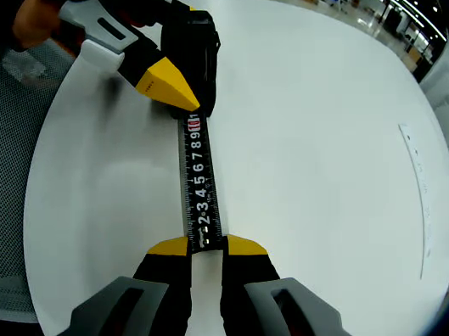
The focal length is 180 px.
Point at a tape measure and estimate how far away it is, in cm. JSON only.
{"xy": [201, 210], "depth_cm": 11.8}
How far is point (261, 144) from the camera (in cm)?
15.3
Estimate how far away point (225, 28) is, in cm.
23.1
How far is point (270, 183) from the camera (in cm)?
13.9
